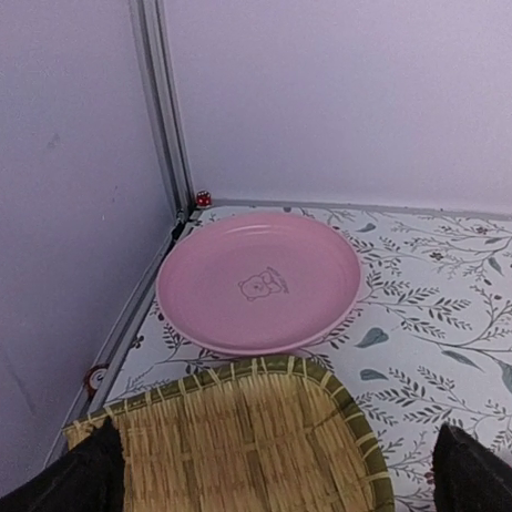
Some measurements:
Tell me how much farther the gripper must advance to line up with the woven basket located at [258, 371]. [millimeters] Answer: 144 mm
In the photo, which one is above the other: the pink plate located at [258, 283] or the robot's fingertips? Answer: the pink plate located at [258, 283]
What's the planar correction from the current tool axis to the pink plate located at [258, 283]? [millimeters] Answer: 20 mm to the left / 95 mm down
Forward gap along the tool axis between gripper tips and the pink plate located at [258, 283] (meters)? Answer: 0.270 m
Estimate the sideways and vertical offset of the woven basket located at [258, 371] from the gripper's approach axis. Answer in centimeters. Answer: 1.4 cm to the left / 10.0 cm down
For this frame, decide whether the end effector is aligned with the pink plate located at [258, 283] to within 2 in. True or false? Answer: false
